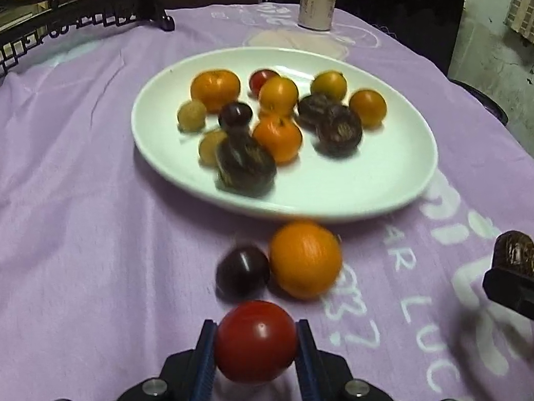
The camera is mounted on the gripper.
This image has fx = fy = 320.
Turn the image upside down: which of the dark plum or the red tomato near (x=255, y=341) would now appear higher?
the red tomato
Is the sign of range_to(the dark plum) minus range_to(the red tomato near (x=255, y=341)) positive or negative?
positive
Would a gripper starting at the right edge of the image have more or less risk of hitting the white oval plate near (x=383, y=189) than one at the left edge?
more
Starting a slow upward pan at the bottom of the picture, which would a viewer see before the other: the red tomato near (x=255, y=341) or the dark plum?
the red tomato
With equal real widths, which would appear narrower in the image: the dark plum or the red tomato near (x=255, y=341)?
the dark plum
